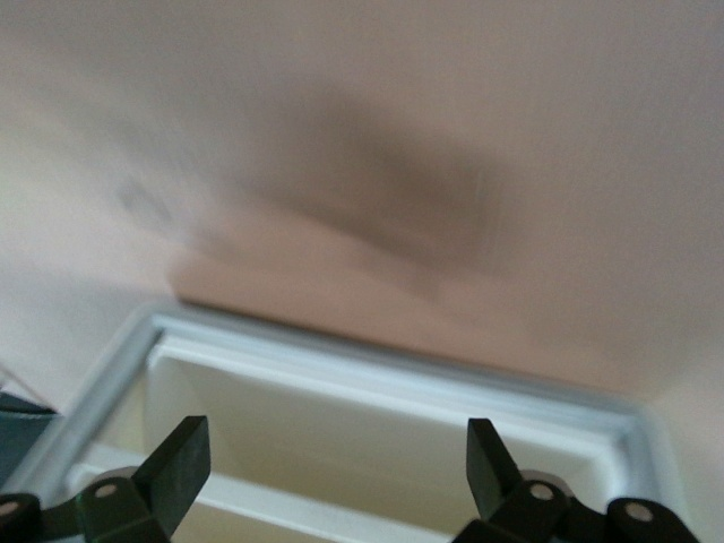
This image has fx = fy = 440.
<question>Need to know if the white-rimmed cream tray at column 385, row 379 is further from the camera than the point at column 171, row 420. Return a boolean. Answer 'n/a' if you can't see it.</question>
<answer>False</answer>
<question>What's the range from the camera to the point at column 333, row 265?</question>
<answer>0.20 meters.</answer>
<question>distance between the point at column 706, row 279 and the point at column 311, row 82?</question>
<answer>0.15 meters.</answer>
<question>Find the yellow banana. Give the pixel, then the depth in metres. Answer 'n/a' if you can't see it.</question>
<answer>n/a</answer>
